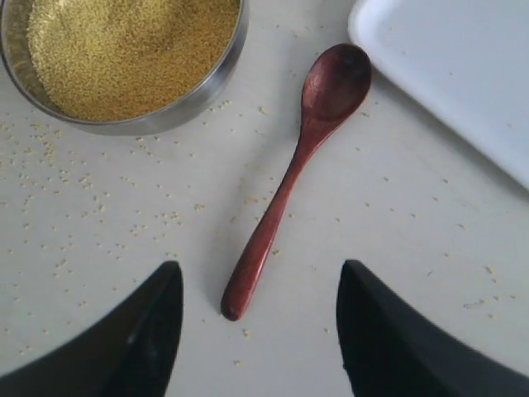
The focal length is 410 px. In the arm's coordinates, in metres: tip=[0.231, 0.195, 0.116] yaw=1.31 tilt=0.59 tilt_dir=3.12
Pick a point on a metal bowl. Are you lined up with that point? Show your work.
Metal bowl: at (186, 107)
Where the gripper would land: (289, 280)
Offset right in the picture: about -0.052 m
Offset up in the picture: about 0.090 m
Picture right, in the arm's axes = (cos(yaw), sin(yaw)) = (cos(1.31), sin(1.31)) = (0.258, 0.966)
Picture up, in the arm's axes = (-sin(yaw), cos(yaw)) = (-0.966, 0.258)
Move = offset right * picture right + offset up * picture up = -0.052 * (0.258, 0.966) + 0.090 * (-0.966, 0.258) = (-0.100, -0.027) m
Target = tip + move = (0.231, 0.195) + (-0.100, -0.027) = (0.131, 0.168) m
Distance to move = sqrt((-0.100)^2 + (-0.027)^2) = 0.104 m
Lined up (within 0.02 m)? 0.104 >= 0.02, so no
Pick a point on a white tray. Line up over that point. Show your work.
White tray: at (456, 54)
Where the gripper would land: (289, 280)
Offset right in the picture: about 0.106 m
Offset up in the picture: about 0.142 m
Picture right, in the arm's axes = (cos(yaw), sin(yaw)) = (cos(1.31), sin(1.31)) = (0.258, 0.966)
Picture up, in the arm's axes = (-sin(yaw), cos(yaw)) = (-0.966, 0.258)
Move = offset right * picture right + offset up * picture up = 0.106 * (0.258, 0.966) + 0.142 * (-0.966, 0.258) = (-0.110, 0.139) m
Target = tip + move = (0.231, 0.195) + (-0.110, 0.139) = (0.121, 0.334) m
Distance to move = sqrt((-0.110)^2 + 0.139^2) = 0.177 m
Lined up already (within 0.02 m)? 0.177 >= 0.02, so no
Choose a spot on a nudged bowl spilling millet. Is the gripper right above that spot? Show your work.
Nudged bowl spilling millet: at (112, 59)
Where the gripper would land: (289, 280)
Offset right in the picture: about -0.102 m
Offset up in the picture: about 0.125 m
Picture right, in the arm's axes = (cos(yaw), sin(yaw)) = (cos(1.31), sin(1.31)) = (0.258, 0.966)
Picture up, in the arm's axes = (-sin(yaw), cos(yaw)) = (-0.966, 0.258)
Move = offset right * picture right + offset up * picture up = -0.102 * (0.258, 0.966) + 0.125 * (-0.966, 0.258) = (-0.147, -0.066) m
Target = tip + move = (0.231, 0.195) + (-0.147, -0.066) = (0.084, 0.129) m
Distance to move = sqrt((-0.147)^2 + (-0.066)^2) = 0.161 m
Lined up (within 0.02 m)? 0.161 >= 0.02, so no
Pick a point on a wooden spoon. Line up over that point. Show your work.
Wooden spoon: at (336, 84)
Where the gripper would land: (289, 280)
Offset right in the picture: about 0.030 m
Offset up in the picture: about 0.121 m
Picture right, in the arm's axes = (cos(yaw), sin(yaw)) = (cos(1.31), sin(1.31)) = (0.258, 0.966)
Picture up, in the arm's axes = (-sin(yaw), cos(yaw)) = (-0.966, 0.258)
Move = offset right * picture right + offset up * picture up = 0.030 * (0.258, 0.966) + 0.121 * (-0.966, 0.258) = (-0.109, 0.060) m
Target = tip + move = (0.231, 0.195) + (-0.109, 0.060) = (0.122, 0.255) m
Distance to move = sqrt((-0.109)^2 + 0.060^2) = 0.124 m
Lined up already (within 0.02 m)? 0.124 >= 0.02, so no
